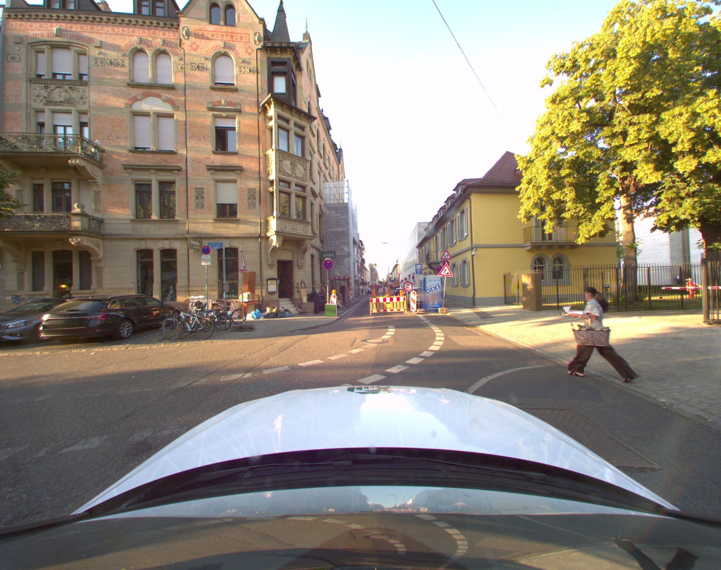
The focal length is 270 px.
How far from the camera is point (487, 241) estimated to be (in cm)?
1823

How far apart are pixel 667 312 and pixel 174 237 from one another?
23785 mm

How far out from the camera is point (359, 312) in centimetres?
1818

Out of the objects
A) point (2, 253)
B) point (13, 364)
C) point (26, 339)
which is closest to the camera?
point (13, 364)

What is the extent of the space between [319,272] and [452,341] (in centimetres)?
1478

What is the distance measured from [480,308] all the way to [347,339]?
37.1 ft

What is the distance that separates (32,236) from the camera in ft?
43.7

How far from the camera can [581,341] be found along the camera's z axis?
4.43 m

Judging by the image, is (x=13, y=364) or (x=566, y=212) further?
(x=566, y=212)

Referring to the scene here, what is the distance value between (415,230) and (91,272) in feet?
139

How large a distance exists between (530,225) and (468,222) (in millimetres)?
4062

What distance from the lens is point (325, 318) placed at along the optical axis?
13.6 metres

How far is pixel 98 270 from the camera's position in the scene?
14344mm

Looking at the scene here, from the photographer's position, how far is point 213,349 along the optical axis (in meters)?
7.27

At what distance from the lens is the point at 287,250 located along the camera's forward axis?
650 inches

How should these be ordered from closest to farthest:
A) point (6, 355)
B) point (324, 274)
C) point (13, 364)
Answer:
point (13, 364), point (6, 355), point (324, 274)

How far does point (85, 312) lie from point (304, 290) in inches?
394

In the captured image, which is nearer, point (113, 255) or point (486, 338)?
point (486, 338)

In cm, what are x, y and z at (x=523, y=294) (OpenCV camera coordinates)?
(870, 57, 1482)

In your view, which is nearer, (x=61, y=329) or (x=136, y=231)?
(x=61, y=329)

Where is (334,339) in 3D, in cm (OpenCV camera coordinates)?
(-93, 165, 807)

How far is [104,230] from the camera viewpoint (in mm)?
14427

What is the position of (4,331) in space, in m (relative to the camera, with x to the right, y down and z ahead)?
(-11.15, 1.48, 8.33)
